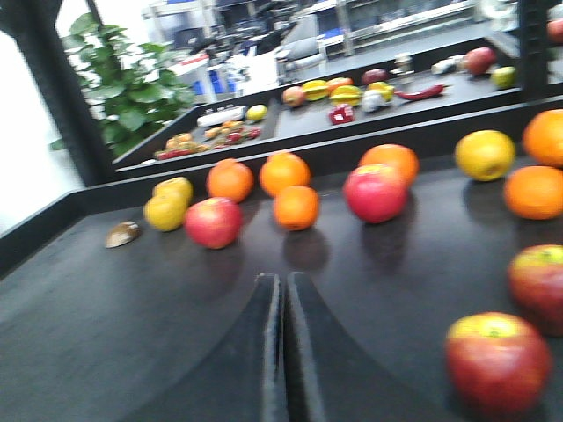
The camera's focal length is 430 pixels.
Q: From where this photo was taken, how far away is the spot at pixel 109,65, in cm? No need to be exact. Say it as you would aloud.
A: Two hundred fifty-seven centimetres
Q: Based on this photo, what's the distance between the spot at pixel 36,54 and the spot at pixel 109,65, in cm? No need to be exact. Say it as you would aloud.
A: One hundred sixty-five centimetres
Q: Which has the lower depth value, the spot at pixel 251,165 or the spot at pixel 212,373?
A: The spot at pixel 212,373
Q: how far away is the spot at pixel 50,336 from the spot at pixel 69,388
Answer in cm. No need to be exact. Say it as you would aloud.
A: Fifteen centimetres
